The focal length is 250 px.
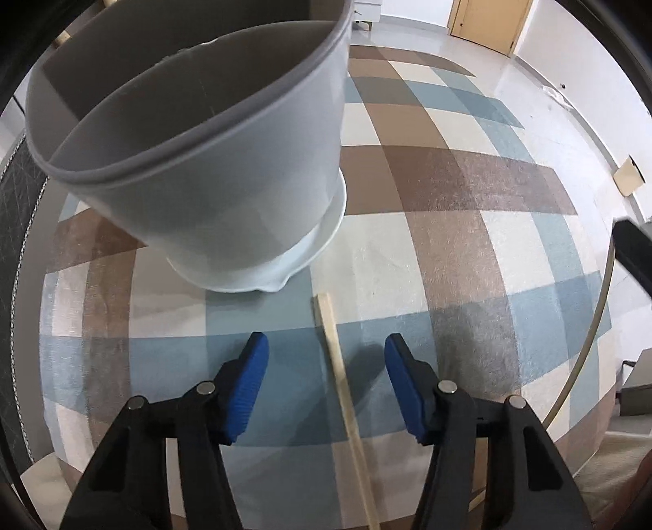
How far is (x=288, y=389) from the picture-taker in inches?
4.76

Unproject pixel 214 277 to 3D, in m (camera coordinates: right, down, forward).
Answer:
(-0.053, 0.000, 0.113)

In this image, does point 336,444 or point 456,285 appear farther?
point 456,285

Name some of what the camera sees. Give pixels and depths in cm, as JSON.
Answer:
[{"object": "checked rug", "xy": [469, 253], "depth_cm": 14.6}, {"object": "grey utensil holder", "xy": [212, 171], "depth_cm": 4.9}, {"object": "loose chopstick", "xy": [340, 379], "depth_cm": 12.1}]

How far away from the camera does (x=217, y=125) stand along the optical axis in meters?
0.041

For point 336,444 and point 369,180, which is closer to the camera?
point 336,444

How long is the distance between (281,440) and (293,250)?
0.101 m

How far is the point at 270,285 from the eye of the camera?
12.4 centimetres

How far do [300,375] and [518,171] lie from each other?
0.260m

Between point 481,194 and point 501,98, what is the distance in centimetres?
25.0

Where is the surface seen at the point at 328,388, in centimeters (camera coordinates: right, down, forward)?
(0.1, 5.7, 12.1)

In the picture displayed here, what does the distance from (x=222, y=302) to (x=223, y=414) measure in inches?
3.10

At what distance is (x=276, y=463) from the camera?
0.107m

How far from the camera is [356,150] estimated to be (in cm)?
17.1

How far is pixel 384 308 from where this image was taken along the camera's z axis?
13.4cm

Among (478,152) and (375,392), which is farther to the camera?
(478,152)

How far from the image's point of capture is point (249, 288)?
0.395 feet

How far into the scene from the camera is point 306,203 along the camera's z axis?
92 millimetres
